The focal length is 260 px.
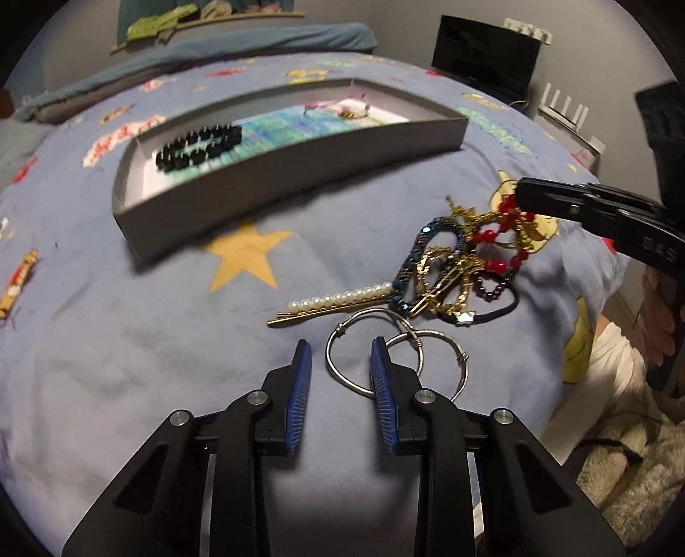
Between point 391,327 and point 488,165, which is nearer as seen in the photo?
point 391,327

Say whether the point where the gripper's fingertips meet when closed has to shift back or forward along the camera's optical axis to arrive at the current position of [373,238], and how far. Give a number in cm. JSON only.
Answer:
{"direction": "forward", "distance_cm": 1.9}

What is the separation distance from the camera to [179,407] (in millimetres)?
90

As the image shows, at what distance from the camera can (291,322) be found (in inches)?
4.83

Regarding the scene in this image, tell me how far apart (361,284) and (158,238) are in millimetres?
114

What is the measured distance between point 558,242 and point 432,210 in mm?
139

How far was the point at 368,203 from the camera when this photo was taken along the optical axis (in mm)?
162

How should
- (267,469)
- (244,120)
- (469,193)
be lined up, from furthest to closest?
(244,120), (469,193), (267,469)

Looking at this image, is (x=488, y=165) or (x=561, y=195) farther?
(x=488, y=165)

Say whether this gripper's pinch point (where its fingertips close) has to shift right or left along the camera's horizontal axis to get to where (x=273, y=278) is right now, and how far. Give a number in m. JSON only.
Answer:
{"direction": "left", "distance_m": 0.035}

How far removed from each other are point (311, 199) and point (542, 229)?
198 mm

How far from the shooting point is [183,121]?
0.208 m

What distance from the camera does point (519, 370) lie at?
0.392ft

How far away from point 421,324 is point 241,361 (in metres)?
0.092

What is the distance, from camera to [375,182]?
173mm

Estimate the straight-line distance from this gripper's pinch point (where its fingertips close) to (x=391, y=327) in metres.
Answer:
0.028

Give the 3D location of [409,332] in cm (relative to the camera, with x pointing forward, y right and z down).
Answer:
(13.1, 3.4, 2.5)

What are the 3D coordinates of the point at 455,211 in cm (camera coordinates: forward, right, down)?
(16.8, 7.9, -5.0)

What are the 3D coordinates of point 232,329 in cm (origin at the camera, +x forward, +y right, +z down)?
(11.3, -5.1, 2.1)

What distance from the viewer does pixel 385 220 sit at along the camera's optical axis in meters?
0.157

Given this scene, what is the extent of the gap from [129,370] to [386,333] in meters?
0.130

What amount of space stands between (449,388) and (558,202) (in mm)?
118

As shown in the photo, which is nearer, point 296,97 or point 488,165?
point 488,165

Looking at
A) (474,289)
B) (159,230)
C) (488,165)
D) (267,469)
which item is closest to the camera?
(267,469)

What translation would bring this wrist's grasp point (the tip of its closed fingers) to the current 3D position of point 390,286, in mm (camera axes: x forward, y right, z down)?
(8, 25, -33)

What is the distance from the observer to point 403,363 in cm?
12.3

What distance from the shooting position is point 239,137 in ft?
0.681
